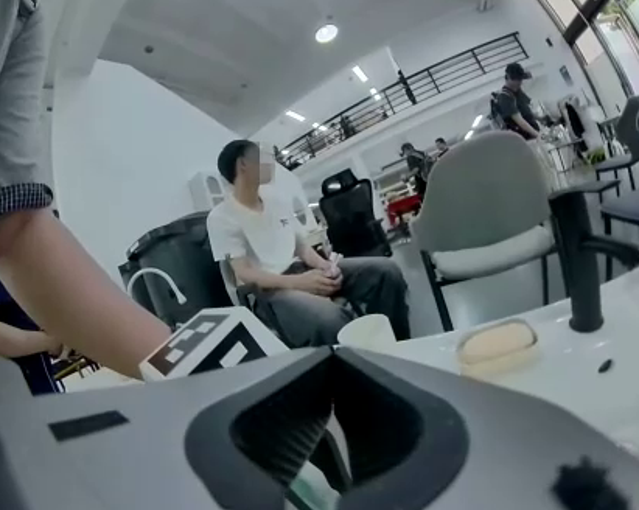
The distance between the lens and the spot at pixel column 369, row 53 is 181.6 inches.
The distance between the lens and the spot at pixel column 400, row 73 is 172.9 inches.
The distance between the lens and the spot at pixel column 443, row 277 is 29.0 inches.
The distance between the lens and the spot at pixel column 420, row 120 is 169.4 inches.
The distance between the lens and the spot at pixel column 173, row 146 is 95.9 inches.
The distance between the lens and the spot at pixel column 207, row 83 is 178.8 inches.
